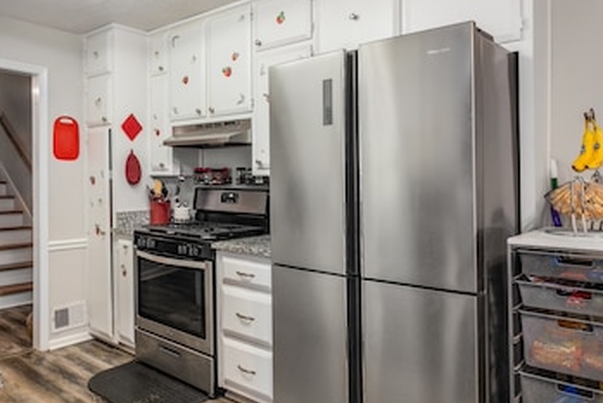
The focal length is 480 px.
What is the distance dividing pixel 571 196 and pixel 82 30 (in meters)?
3.38

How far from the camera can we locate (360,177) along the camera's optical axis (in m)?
2.18

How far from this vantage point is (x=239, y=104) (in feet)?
10.6

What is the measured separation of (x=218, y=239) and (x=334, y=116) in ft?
3.79

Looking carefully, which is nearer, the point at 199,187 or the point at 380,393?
the point at 380,393

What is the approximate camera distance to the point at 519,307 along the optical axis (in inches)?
80.1

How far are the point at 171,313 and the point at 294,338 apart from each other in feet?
3.55

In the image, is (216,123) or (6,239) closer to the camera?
(216,123)

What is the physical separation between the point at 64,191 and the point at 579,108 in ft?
10.9

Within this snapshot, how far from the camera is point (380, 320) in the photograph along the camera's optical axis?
214 cm

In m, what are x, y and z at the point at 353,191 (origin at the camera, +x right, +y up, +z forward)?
(0.20, 0.05, 2.21)

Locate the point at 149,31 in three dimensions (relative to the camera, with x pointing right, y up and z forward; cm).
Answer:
(-125, 139, 369)

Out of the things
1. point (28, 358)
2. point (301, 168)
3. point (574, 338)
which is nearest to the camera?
point (574, 338)

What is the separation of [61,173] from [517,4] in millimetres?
3152

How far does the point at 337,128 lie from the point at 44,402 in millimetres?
2313

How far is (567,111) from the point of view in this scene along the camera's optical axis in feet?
8.15

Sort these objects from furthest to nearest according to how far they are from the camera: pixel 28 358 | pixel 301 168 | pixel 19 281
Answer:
pixel 19 281 > pixel 28 358 > pixel 301 168

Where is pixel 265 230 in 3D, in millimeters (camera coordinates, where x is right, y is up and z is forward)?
(-273, -198, 3294)

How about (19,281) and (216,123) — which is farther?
(19,281)

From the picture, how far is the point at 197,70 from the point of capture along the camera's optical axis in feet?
11.2

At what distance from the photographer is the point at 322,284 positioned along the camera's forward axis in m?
2.29

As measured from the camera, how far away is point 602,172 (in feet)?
8.07

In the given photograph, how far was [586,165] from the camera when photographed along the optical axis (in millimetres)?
2150
